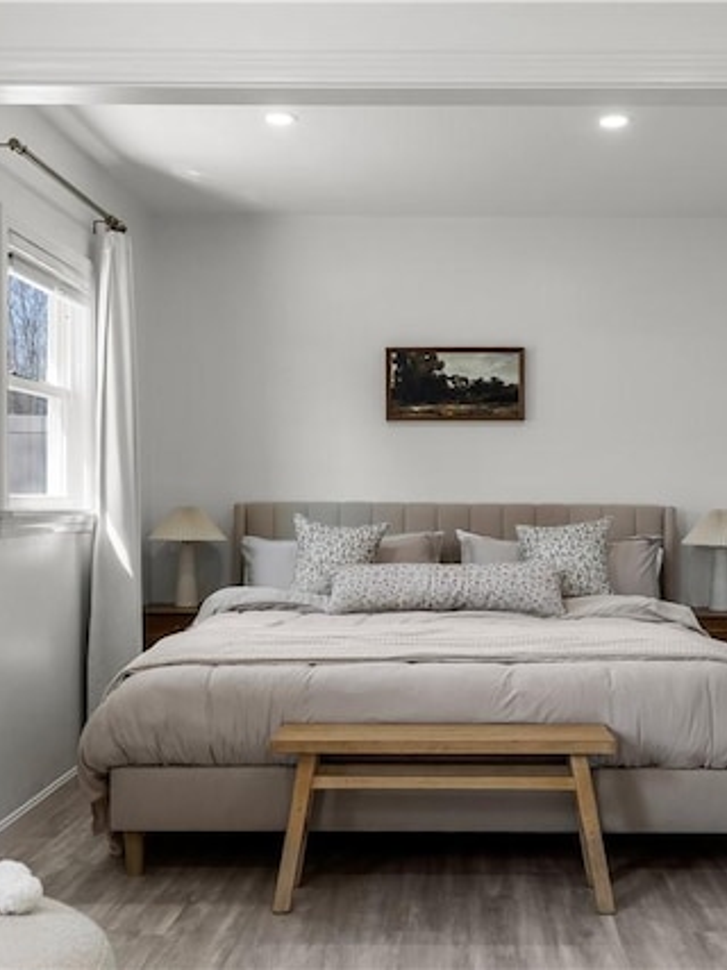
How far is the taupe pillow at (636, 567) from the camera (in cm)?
541.8
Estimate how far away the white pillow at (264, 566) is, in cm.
547.1
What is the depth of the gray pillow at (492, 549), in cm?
538.3
